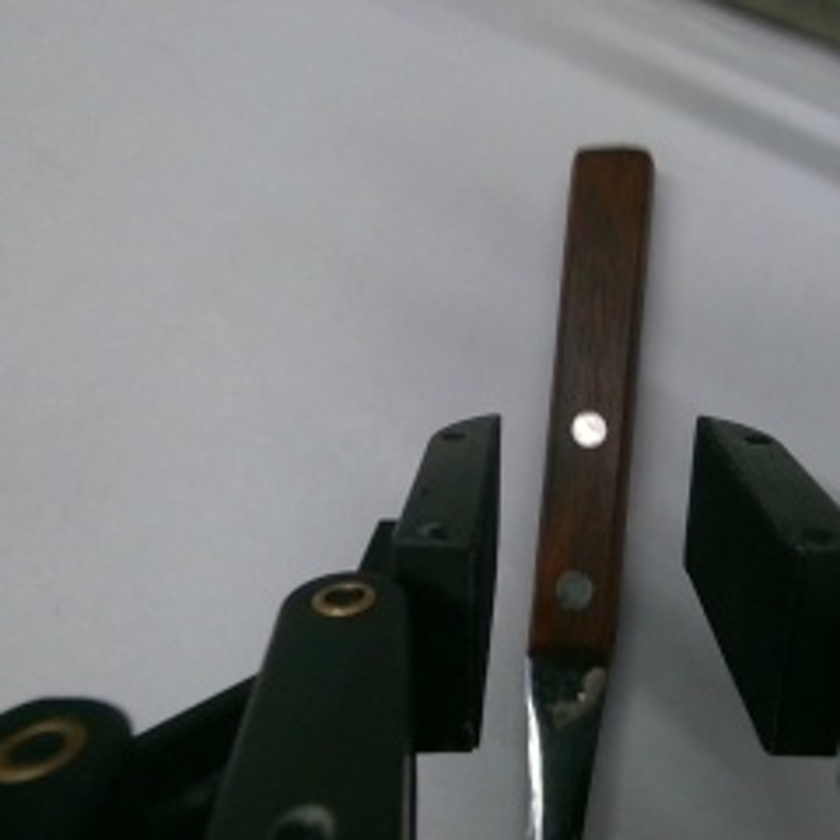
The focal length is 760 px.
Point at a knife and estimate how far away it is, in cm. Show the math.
Position in the image: (589, 414)
Edge pixels: (542, 490), (626, 497)
Size in the image = sqrt((626 - 542)^2 + (497 - 490)^2) = 84 px
Real size ≈ 1.4 cm
Depth = focal length * real size / size in the image = 760 * 1.4 / 84 = 12.7 cm
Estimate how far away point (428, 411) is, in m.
0.136
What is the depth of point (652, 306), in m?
0.147
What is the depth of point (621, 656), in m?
0.124
